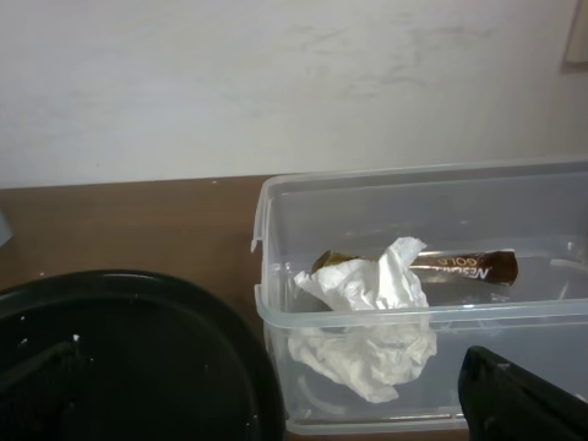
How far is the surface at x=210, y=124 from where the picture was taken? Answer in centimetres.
59 centimetres

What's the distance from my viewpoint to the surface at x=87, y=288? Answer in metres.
0.38 metres

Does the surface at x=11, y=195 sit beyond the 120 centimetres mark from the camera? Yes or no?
No

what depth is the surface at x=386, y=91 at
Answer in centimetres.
57 centimetres

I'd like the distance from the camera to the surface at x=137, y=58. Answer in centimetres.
55 centimetres

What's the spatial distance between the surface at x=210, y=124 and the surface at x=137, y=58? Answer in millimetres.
135 millimetres

